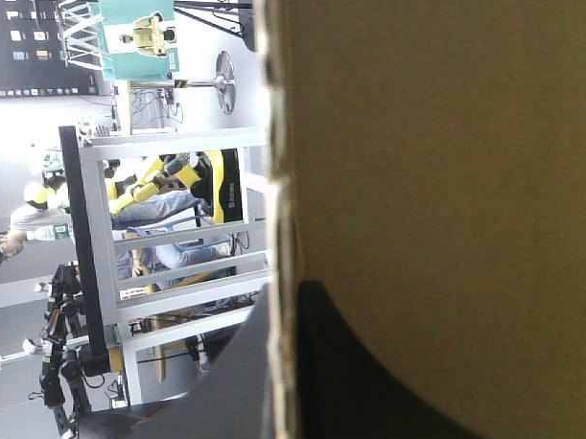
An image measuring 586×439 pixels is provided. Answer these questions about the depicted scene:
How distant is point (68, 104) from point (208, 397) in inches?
194.62

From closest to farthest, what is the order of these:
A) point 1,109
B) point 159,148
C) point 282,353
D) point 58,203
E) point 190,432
point 190,432
point 282,353
point 159,148
point 58,203
point 1,109

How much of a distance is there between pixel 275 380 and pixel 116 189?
3.512 m

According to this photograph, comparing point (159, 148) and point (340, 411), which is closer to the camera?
point (340, 411)

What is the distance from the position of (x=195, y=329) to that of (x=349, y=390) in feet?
6.551

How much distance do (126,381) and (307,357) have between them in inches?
73.39

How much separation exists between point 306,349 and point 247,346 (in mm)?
11

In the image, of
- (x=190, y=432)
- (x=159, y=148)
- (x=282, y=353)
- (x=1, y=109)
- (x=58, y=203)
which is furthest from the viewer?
(x=1, y=109)

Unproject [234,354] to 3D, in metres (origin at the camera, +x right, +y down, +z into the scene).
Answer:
(-0.010, 0.023, 0.084)

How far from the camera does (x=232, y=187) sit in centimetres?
317.2

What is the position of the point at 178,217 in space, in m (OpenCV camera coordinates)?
(-0.831, -0.019, 3.454)

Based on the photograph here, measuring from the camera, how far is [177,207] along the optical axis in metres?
3.423

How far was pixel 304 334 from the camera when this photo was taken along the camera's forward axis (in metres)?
0.095

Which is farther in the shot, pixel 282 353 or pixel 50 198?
pixel 50 198

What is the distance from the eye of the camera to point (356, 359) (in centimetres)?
8.2

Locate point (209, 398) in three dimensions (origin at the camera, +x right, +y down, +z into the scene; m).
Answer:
(-0.012, 0.026, 0.072)

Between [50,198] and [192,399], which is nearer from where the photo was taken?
[192,399]

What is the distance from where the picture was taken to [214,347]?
211.3cm

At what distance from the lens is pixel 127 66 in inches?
85.91

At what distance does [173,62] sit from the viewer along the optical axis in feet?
7.378

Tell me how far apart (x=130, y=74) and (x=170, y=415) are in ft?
7.818

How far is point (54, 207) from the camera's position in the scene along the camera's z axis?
266.2cm

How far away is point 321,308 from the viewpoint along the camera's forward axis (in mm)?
101
